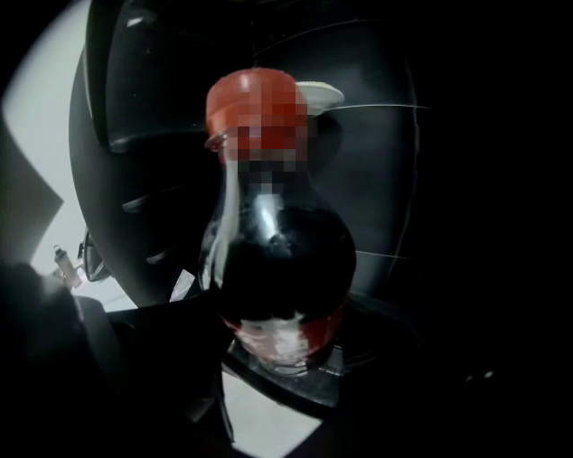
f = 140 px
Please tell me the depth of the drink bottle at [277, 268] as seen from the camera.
Approx. 48 mm
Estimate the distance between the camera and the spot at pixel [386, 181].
Approx. 153 mm
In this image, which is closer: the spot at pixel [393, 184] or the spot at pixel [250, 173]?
The spot at pixel [250, 173]
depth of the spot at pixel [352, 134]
Approx. 150 mm
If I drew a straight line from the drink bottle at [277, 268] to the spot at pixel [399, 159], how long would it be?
Approx. 199 mm
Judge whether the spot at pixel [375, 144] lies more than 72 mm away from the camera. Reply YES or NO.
YES
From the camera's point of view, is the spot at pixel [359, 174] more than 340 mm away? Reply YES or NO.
NO
